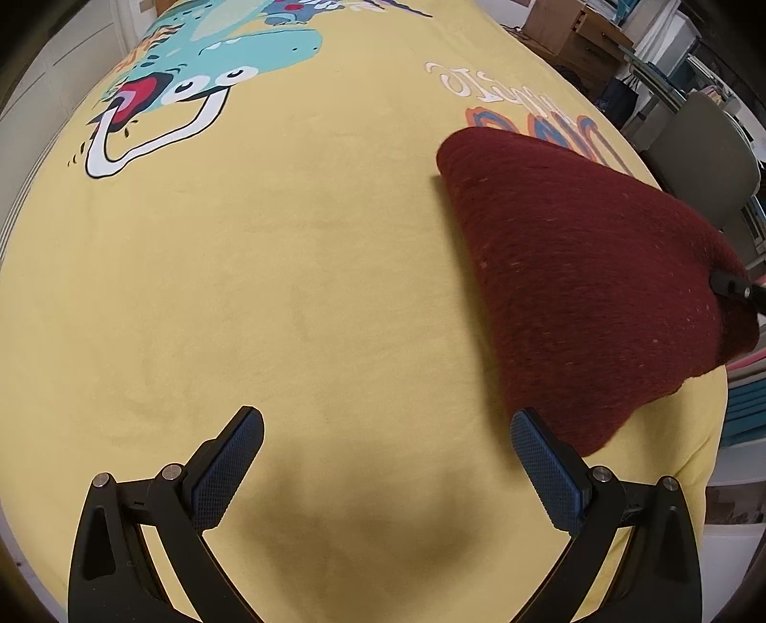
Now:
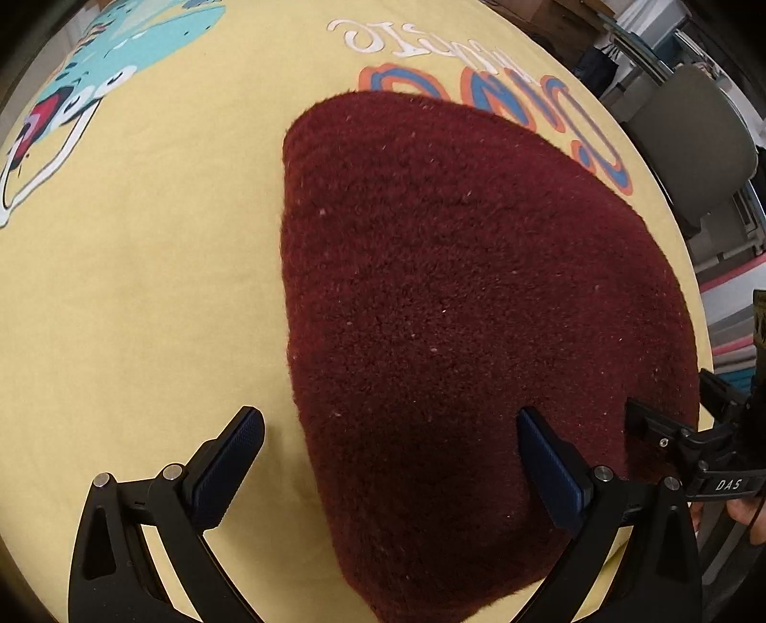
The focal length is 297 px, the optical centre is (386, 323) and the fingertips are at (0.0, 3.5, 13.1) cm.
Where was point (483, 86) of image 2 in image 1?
[542, 128]
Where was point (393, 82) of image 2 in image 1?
[487, 122]
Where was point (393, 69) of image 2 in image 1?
[484, 112]
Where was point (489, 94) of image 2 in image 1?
[547, 135]
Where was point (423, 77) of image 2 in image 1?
[504, 120]
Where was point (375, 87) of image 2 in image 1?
[478, 124]
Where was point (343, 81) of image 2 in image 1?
[456, 117]
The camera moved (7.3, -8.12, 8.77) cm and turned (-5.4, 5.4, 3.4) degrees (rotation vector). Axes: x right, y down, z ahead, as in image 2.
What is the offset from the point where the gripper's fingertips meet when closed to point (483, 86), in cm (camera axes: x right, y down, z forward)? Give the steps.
Match in image 1: (542, 128)
Lens distortion: too large to triangulate
Estimated depth ≈ 18.8 cm
Right of the camera ≈ 8.5 cm
Down from the camera ≈ -20.9 cm
From the fingertips = (right, down, depth) - fingertips = (8.5, -20.9, 18.8) - (0.0, 3.5, 13.1) = (8.5, -24.4, 5.7) cm
Would closing now pinch that exact spot? no
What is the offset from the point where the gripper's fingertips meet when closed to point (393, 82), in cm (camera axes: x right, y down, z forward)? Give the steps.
Match in image 1: (487, 122)
Lens distortion: too large to triangulate
Estimated depth ≈ 16.7 cm
Right of the camera ≈ 0.5 cm
Down from the camera ≈ -18.0 cm
From the fingertips = (right, down, depth) - fingertips = (0.5, -18.0, 16.7) - (0.0, 3.5, 13.1) = (0.5, -21.5, 3.6) cm
Would closing now pinch that exact spot? no
